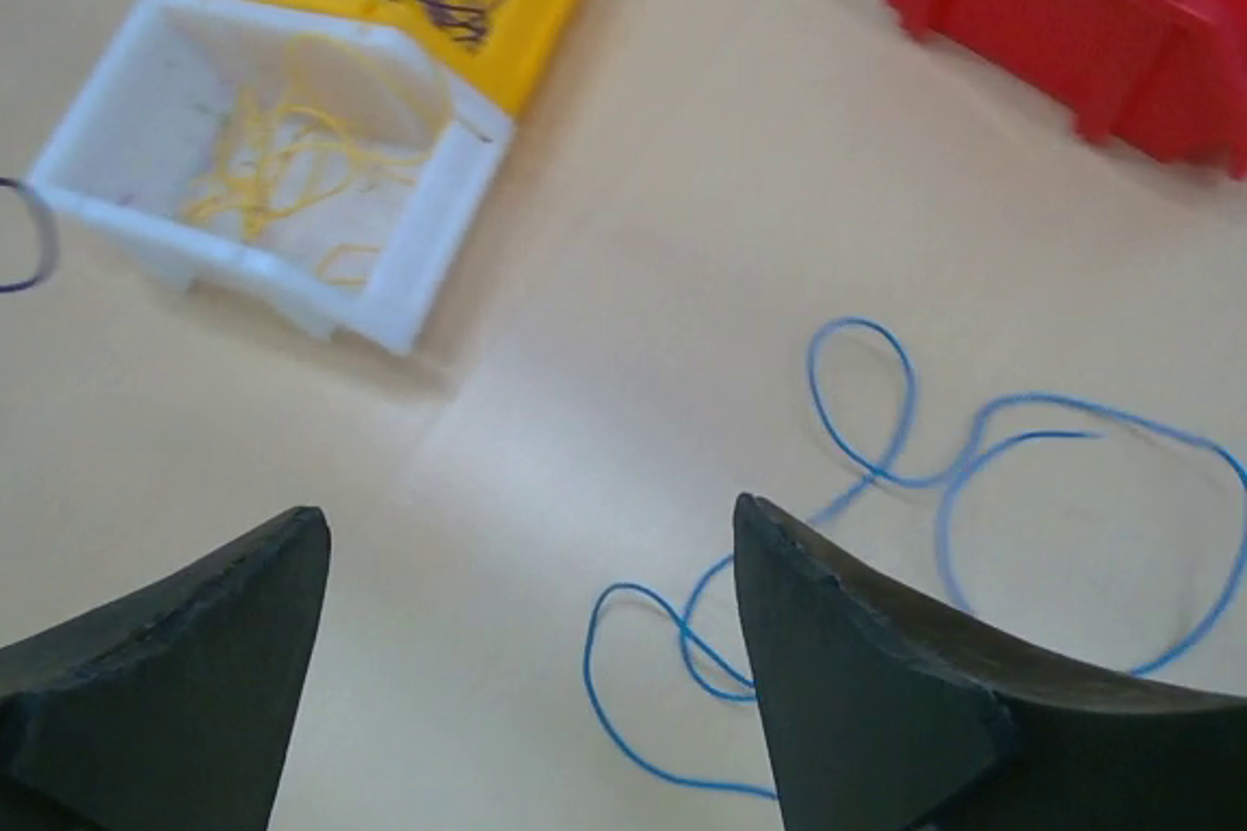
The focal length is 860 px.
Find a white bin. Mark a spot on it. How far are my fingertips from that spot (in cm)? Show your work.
Where the fingertips would meet: at (528, 519), depth ≈ 14.9 cm
White bin: at (128, 154), depth ≈ 40.3 cm
Forward = object depth - fingertip depth = 40.3 - 14.9 = 25.4 cm
Right of the fingertips ≈ -19.9 cm
Down from the fingertips ≈ -14.0 cm
Total distance = √(forward² + right² + down²) = √(25.4² + (-19.9)² + (-14.0)²) = 35.2 cm
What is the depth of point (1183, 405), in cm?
31.1
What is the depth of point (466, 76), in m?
0.370
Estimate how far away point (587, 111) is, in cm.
41.2
